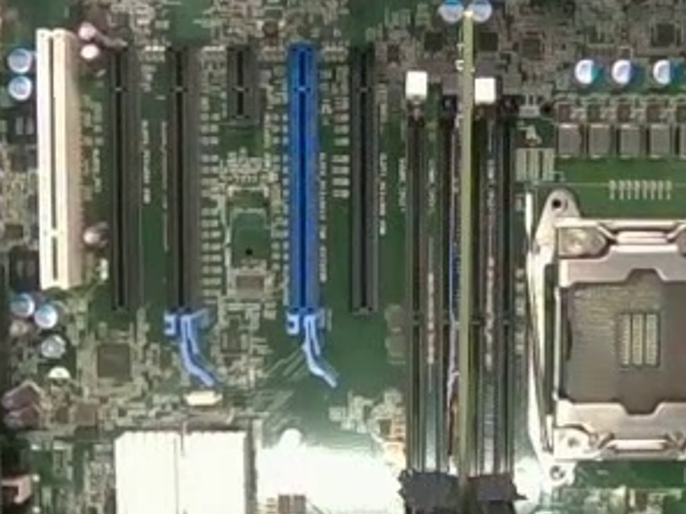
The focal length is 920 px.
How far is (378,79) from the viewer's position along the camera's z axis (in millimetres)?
312

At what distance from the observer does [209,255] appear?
322 mm

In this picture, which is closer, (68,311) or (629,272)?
(629,272)

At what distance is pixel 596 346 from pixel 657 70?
97mm

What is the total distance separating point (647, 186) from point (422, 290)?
86 mm

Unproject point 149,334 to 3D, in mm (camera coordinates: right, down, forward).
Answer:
(-67, 27, 326)

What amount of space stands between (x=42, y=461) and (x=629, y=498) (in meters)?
0.207

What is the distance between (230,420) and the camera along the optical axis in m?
0.327

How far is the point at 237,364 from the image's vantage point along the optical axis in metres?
0.325

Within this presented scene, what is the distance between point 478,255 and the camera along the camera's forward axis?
313 mm

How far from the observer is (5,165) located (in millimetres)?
323

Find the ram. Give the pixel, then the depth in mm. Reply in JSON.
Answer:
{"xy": [466, 232], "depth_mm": 307}

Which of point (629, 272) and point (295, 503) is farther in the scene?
point (295, 503)

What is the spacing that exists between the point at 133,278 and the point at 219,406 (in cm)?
5.3

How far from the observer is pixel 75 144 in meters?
0.317

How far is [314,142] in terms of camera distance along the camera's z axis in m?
0.310

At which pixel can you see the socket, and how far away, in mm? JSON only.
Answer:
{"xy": [640, 341], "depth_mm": 311}

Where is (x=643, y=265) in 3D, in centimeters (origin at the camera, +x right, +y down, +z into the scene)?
(10.3, 0.3, 30.5)
